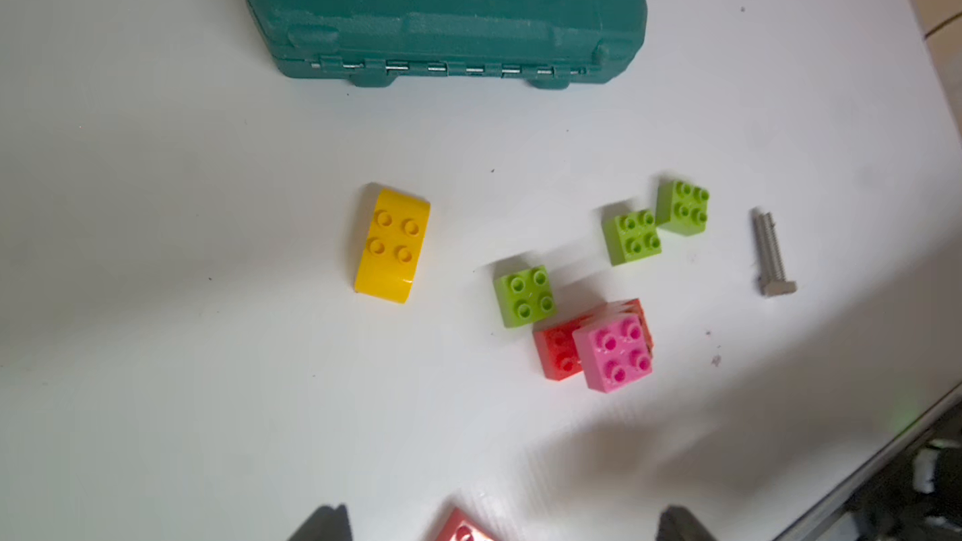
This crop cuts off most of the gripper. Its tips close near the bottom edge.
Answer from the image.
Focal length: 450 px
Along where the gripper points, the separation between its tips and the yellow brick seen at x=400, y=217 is 19.1cm.
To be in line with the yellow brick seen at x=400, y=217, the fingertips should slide 6.2cm to the left.
